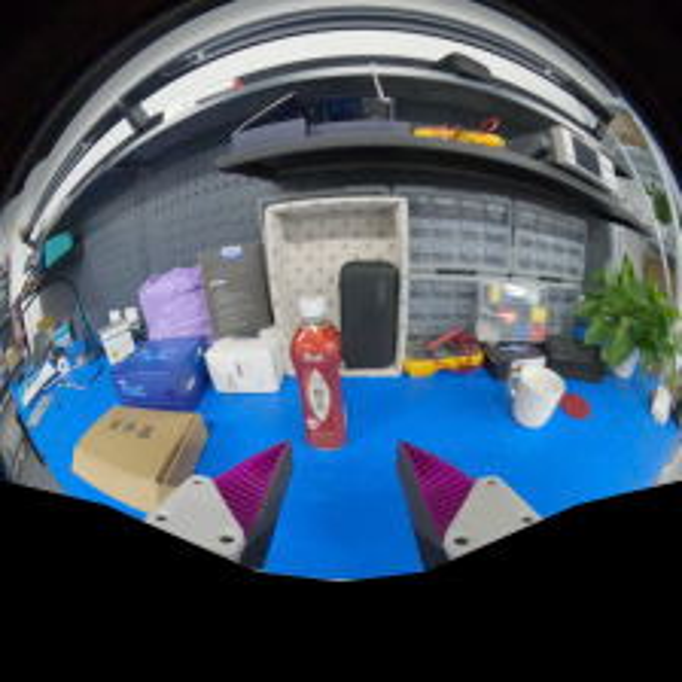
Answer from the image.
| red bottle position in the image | (318, 385) |
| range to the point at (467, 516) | 6.8 cm |
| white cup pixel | (537, 394) |
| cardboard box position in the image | (138, 455) |
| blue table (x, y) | (366, 458) |
